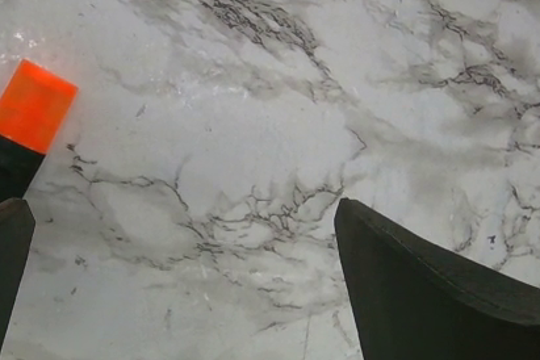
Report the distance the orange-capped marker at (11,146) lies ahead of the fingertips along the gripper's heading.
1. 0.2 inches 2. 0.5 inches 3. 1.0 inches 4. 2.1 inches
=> 4
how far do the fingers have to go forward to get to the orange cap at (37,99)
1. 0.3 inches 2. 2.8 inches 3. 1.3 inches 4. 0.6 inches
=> 2
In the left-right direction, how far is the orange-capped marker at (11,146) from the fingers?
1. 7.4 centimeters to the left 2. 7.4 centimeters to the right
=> 1
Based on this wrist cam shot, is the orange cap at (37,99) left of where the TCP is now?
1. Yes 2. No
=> 1
